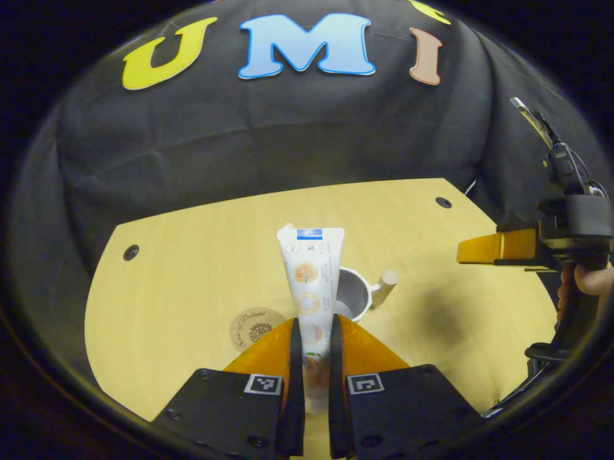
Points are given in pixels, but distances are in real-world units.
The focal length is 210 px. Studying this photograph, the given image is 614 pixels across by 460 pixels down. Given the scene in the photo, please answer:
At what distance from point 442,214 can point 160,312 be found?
0.73 meters

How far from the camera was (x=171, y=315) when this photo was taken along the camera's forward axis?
0.28 m

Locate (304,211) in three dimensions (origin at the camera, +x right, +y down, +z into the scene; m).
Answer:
(-0.007, -0.054, 0.505)

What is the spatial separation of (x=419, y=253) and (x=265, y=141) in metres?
0.56

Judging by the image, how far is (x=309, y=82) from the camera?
0.46 metres

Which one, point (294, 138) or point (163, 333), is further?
point (294, 138)

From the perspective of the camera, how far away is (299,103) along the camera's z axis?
0.51 m

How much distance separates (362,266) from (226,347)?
0.29 m

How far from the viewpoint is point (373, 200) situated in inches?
20.86

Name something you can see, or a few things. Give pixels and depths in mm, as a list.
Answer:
- white cup (355,295): 241 mm
- white toothpaste tube (311,275): 105 mm
- round brown coaster (251,327): 277 mm
- wooden handle (385,285): 232 mm
- light wooden desktop (194,255): 393 mm

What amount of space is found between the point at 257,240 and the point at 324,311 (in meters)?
0.34

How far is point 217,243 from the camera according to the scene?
0.42 meters

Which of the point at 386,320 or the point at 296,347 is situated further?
the point at 386,320

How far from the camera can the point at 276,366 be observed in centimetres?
7.6

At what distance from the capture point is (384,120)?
0.57 metres

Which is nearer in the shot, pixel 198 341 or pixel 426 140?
pixel 198 341

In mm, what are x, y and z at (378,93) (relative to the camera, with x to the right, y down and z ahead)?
(232, -523, 500)

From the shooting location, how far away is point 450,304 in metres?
0.28
